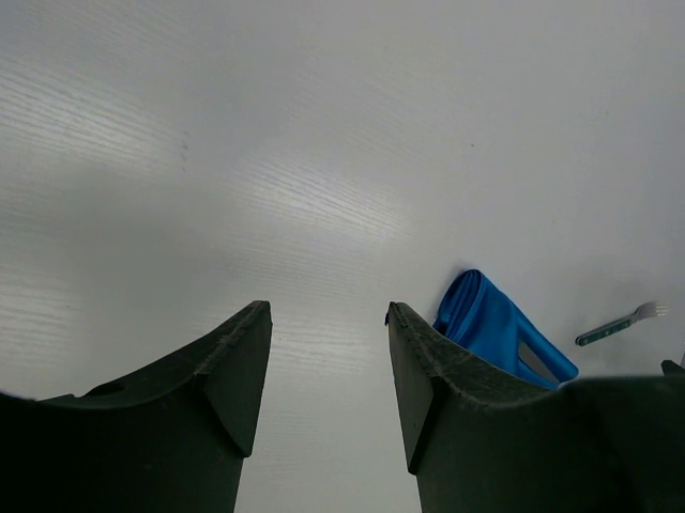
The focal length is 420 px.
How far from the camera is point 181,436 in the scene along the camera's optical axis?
0.07m

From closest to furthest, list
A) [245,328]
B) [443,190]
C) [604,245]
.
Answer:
[245,328] < [443,190] < [604,245]

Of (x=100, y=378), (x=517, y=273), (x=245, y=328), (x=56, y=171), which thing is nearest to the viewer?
(x=245, y=328)

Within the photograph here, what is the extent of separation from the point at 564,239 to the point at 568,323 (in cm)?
11.6

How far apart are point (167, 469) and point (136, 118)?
248mm

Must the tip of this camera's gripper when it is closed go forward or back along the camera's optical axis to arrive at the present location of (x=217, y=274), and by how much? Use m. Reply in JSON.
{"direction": "forward", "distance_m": 0.150}

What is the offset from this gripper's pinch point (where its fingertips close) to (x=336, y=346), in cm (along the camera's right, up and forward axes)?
(-0.2, -5.7, 21.3)

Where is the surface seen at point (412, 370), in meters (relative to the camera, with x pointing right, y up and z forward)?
(0.015, -0.025, 0.096)

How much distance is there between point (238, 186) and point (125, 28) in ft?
0.37

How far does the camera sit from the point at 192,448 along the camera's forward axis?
0.07 meters

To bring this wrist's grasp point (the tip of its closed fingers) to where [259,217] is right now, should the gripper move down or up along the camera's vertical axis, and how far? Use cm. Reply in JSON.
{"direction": "up", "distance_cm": 4.9}

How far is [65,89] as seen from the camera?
23.6cm

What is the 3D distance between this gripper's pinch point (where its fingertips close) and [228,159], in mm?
179

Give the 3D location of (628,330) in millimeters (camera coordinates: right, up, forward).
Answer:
(423, -102, 619)

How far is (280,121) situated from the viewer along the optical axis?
30.1cm

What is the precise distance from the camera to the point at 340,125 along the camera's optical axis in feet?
1.06

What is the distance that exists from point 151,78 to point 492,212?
0.33 meters

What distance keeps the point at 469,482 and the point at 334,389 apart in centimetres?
32.0

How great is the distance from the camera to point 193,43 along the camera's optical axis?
0.26 m

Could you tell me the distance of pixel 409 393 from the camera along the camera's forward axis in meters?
0.10

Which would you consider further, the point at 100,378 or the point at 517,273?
the point at 517,273

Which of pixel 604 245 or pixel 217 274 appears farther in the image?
pixel 604 245

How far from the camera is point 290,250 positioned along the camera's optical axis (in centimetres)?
32.4

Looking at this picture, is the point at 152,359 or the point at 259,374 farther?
the point at 152,359

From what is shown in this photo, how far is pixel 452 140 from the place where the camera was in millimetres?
381

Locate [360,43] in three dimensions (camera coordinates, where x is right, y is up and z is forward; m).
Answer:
(0.011, 0.168, 0.318)

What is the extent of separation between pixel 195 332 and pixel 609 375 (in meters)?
0.61
